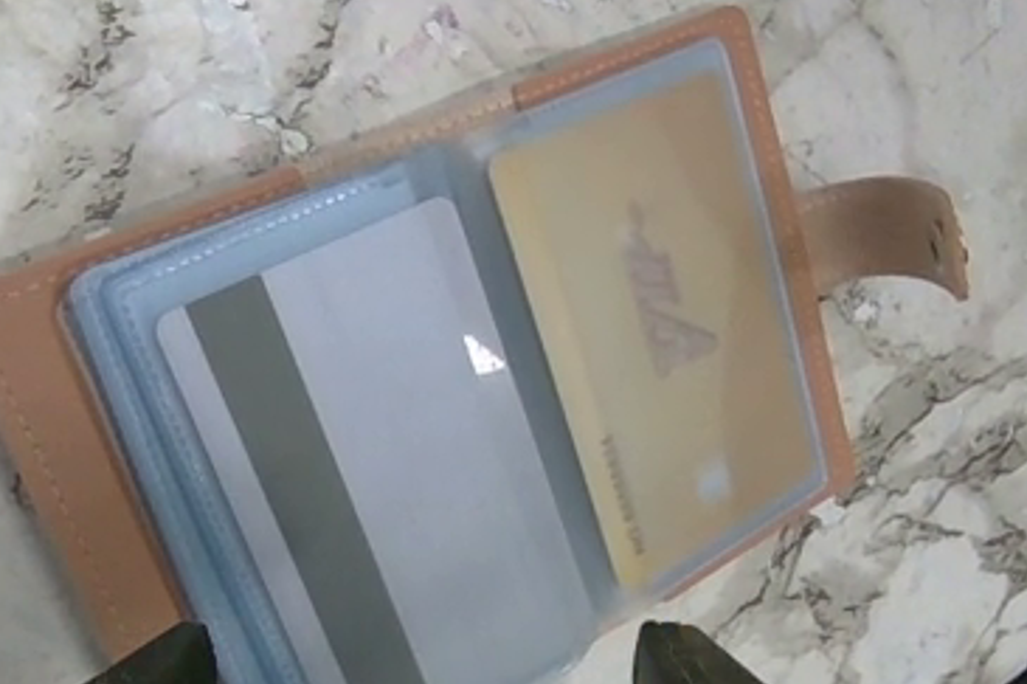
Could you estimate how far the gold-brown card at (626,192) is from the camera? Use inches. 8.7 in
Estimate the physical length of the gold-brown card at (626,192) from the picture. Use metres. 0.088 m
